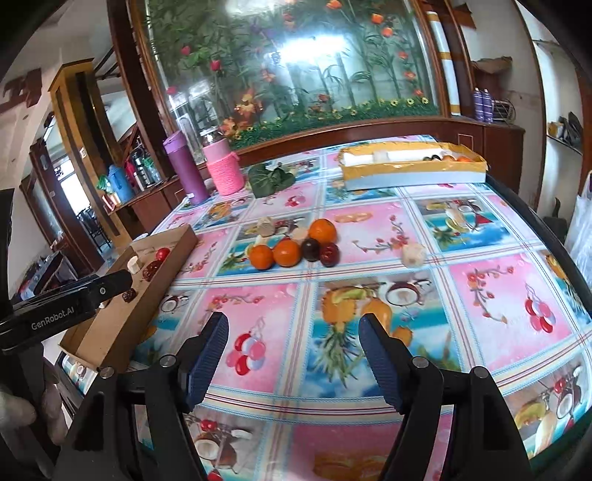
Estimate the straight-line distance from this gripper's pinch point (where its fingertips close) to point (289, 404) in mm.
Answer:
76

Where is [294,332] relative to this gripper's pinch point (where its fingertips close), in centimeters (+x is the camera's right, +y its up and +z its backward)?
(0.0, -3.4, -7.0)

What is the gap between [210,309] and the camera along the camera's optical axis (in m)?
0.25

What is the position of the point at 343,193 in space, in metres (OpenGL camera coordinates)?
(0.091, 0.111, -0.392)

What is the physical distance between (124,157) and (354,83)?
2.11 m

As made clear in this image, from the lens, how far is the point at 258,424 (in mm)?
134

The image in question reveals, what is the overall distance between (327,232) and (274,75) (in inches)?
52.55

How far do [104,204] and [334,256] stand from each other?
2288 mm

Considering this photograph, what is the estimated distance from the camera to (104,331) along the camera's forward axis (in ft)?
0.87

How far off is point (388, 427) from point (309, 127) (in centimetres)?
145.4

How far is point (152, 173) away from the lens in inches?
60.77

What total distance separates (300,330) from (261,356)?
4.3 centimetres

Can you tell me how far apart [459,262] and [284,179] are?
0.42 meters

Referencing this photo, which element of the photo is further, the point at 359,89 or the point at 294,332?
the point at 359,89

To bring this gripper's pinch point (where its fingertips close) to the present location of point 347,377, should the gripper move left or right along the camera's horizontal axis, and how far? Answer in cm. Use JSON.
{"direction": "right", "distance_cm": 4.1}

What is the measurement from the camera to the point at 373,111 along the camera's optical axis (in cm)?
111.6

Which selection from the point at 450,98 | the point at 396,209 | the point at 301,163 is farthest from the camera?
the point at 450,98

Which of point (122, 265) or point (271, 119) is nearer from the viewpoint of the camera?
point (122, 265)

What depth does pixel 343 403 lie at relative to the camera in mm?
134

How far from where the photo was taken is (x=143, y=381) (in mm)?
61

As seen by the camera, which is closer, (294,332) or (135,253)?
(294,332)

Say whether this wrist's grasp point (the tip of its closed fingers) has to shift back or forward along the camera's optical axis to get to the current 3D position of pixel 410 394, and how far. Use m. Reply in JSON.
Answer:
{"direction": "back", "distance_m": 0.071}

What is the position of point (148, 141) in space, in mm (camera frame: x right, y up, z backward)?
(-1089, 861, -1309)

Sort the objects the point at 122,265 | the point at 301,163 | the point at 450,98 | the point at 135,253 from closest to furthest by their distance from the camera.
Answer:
1. the point at 122,265
2. the point at 135,253
3. the point at 301,163
4. the point at 450,98

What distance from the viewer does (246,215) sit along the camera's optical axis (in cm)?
43.0

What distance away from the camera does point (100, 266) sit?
2737 mm

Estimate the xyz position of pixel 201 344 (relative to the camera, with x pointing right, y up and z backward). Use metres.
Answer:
(-0.037, -0.036, -0.082)
